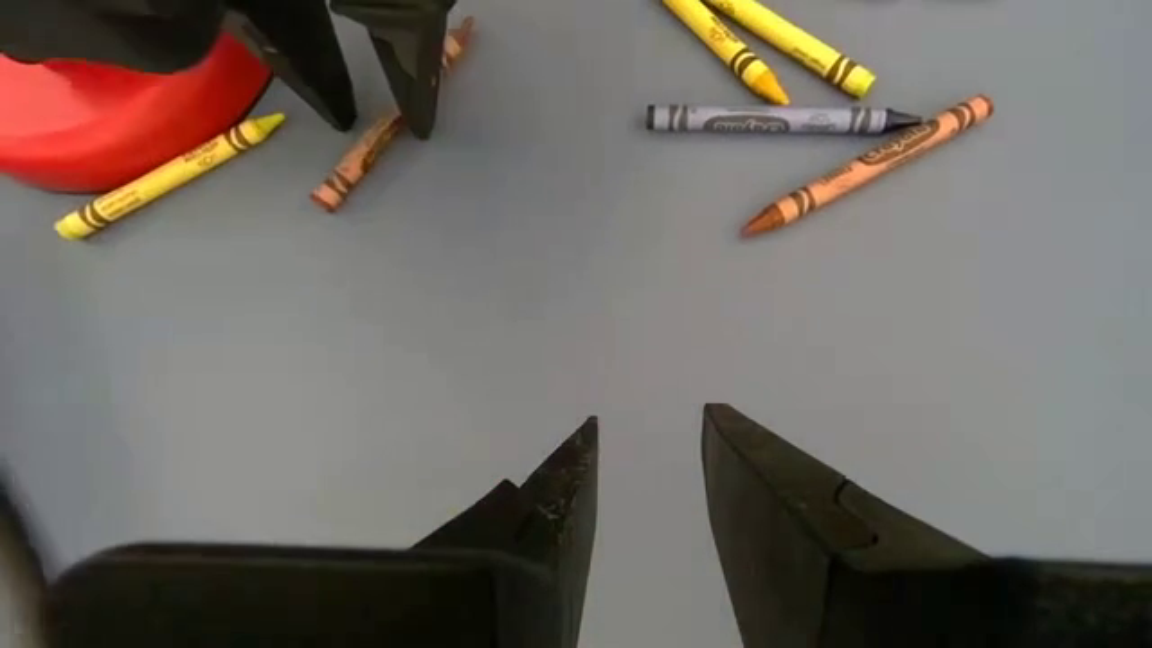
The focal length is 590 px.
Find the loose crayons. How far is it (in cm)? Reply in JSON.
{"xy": [774, 119], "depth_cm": 19.5}
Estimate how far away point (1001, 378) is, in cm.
17.7
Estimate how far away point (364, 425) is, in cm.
19.3
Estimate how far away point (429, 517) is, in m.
0.185
